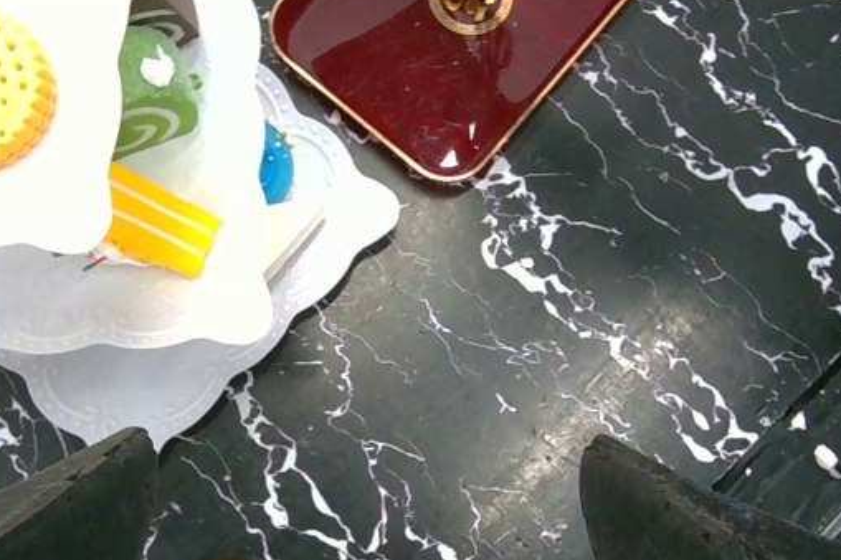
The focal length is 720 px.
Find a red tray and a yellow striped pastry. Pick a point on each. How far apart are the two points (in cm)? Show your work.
Red tray: pixel (435, 63), depth: about 46.5 cm
Yellow striped pastry: pixel (164, 228), depth: about 31.4 cm
Difference in the image plane: about 18.8 cm
Depth difference = 46.5 - 31.4 = 15.1 cm
Straight-line distance = sqrt(difference in the image plane^2 + depth difference^2) = sqrt(18.8^2 + 15.1^2) = 24.1 cm
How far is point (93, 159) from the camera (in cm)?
19.9
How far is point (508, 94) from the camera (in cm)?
46.4
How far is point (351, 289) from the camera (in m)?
0.461
